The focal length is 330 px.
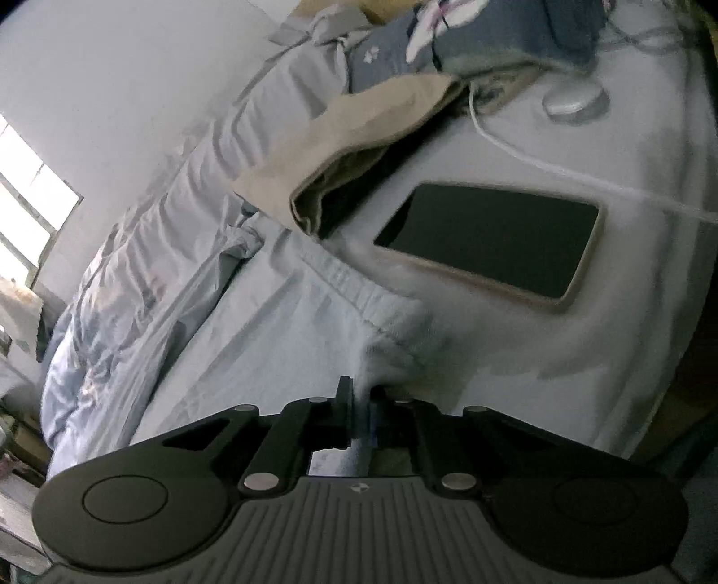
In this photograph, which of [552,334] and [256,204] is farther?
[256,204]

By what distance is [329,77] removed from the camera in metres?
0.696

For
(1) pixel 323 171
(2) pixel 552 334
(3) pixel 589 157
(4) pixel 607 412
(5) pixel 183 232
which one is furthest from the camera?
(5) pixel 183 232

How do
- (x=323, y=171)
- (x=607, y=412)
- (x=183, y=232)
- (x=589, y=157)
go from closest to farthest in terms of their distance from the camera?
(x=607, y=412) < (x=589, y=157) < (x=323, y=171) < (x=183, y=232)

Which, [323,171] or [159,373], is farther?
[159,373]

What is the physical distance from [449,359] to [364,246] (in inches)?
5.62

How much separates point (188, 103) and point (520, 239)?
1.444 metres

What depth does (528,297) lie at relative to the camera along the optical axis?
15.6 cm

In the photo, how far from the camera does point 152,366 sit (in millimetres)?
434

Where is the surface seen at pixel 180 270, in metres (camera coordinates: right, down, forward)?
(-0.438, -0.087, 0.747)

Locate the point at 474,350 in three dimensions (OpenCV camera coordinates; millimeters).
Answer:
(60, 23, 167)

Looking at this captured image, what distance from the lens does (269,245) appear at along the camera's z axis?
1.434ft

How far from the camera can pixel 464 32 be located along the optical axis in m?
0.304

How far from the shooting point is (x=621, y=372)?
114 mm

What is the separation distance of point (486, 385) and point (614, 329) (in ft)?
0.230

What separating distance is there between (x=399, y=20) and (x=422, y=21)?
16.2 cm

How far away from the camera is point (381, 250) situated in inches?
10.15

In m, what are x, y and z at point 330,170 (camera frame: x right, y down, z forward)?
(-0.026, -0.124, 0.291)

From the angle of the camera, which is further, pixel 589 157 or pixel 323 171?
pixel 323 171

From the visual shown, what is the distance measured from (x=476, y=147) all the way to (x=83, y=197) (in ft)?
4.902

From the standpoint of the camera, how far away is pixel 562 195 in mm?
173

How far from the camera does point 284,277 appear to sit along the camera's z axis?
34.0 centimetres

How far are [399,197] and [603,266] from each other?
0.641 ft
